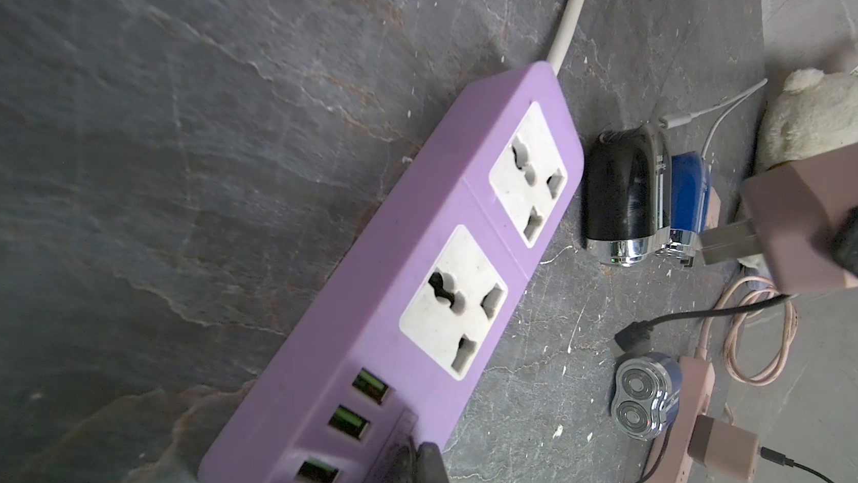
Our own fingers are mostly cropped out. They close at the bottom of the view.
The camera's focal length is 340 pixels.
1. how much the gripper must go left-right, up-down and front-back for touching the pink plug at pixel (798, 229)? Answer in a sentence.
The move that takes the tool tip to the pink plug at pixel (798, 229), in its own frame, is 113 mm right, 53 mm up and 33 mm forward.
